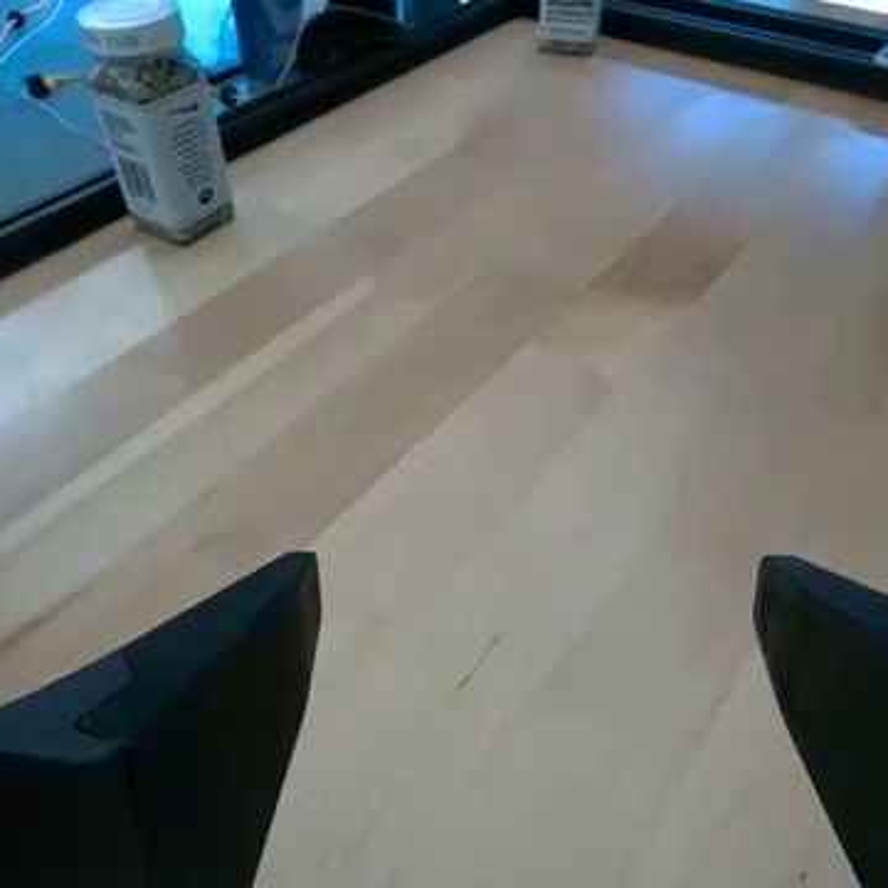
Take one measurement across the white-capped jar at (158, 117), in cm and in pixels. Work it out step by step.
Actual size ≈ 5.4 cm
Opposite edges: (102, 131), (212, 104)
Size in the image = √((212 − 102)² + (131 − 104)²) = 113 px
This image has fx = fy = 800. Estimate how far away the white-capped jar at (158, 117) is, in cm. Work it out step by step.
Distance = focal length × actual size / size in the image = 800 × 5.4 / 113 = 38.2 cm
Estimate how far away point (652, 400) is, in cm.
32.9
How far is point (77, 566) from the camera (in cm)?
27.7
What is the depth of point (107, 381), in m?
0.345
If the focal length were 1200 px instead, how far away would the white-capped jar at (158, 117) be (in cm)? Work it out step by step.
Distance = focal length × actual size / size in the image = 1200 × 5.4 / 113 = 57.3 cm
